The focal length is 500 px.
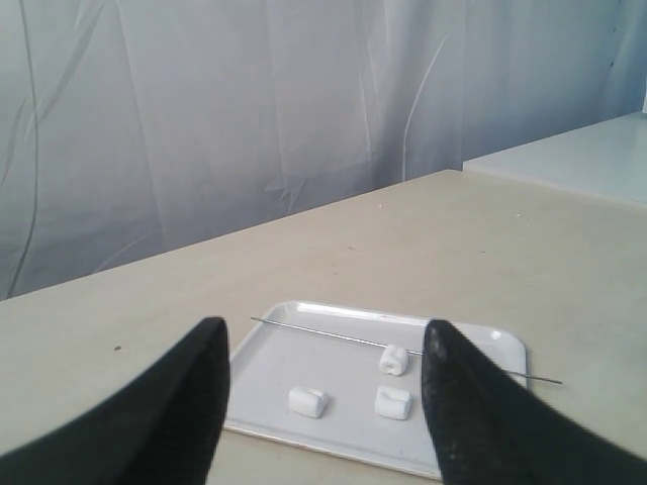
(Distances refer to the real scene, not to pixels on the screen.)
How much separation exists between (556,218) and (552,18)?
850 mm

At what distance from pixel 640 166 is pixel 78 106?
107.9cm

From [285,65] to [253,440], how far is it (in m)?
0.683

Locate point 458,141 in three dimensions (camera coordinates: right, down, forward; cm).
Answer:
(35.3, -20.2, 129.0)

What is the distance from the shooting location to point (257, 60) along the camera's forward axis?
2.836 feet

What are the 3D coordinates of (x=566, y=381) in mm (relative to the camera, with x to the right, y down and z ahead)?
(214, 142, 440)

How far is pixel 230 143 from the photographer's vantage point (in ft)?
2.893

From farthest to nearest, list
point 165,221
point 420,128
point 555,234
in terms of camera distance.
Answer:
point 420,128 → point 165,221 → point 555,234

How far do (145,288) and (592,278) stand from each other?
1.833 feet

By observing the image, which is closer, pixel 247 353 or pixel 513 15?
pixel 247 353

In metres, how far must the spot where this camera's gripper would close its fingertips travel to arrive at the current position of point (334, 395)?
0.336

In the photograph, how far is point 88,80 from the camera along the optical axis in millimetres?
718

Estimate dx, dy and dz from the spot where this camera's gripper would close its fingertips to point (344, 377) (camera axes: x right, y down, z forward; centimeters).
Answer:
(1.9, 11.2, 33.5)

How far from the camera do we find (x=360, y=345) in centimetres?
50.2

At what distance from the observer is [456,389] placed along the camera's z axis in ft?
0.307

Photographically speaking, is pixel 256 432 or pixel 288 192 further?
pixel 288 192

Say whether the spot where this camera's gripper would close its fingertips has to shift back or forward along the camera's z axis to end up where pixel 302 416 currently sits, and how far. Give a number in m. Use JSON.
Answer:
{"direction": "forward", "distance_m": 0.291}

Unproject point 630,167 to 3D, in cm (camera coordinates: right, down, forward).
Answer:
(64.9, -11.1, 105.7)

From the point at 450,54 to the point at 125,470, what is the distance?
4.066ft

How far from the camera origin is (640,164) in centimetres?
107.8

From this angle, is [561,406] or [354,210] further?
[354,210]

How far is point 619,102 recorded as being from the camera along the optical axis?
5.833ft

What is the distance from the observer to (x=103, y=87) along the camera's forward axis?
73.2 centimetres

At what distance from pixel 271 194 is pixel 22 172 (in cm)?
41.4

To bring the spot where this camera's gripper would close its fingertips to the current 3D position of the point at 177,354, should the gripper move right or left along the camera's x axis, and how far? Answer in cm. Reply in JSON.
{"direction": "left", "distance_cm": 2.9}

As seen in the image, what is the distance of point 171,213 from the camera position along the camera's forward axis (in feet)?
2.806

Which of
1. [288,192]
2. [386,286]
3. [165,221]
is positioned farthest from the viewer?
[288,192]
